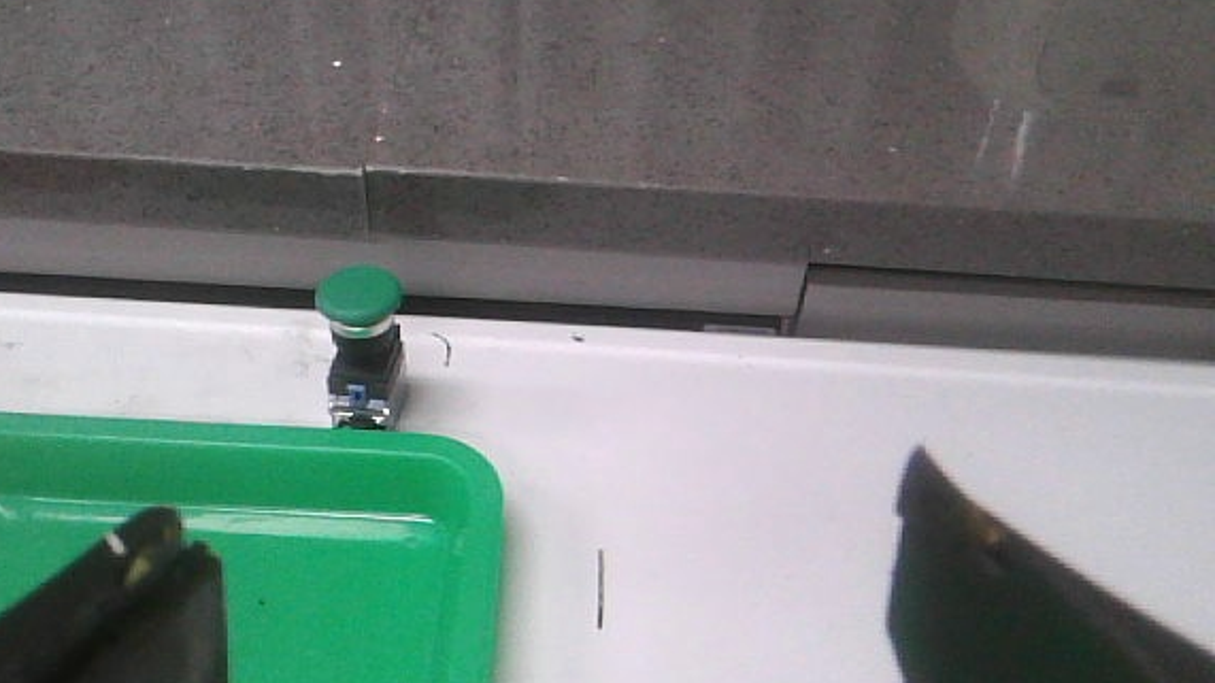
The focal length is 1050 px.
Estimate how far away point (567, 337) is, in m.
0.56
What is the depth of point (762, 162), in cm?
52.5
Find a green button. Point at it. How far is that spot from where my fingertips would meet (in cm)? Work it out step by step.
Where the fingertips would meet: pixel (554, 575), depth: about 11.7 cm
Green button: pixel (356, 296), depth: about 46.3 cm
Forward = object depth - fingertip depth = 46.3 - 11.7 = 34.6 cm
Right of the fingertips: about -7.9 cm
Down from the fingertips: about -2.8 cm
Straight-line distance = sqrt(forward^2 + right^2 + down^2) = sqrt(34.6^2 + (-7.9)^2 + (-2.8)^2) = 35.6 cm
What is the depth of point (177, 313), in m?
0.57
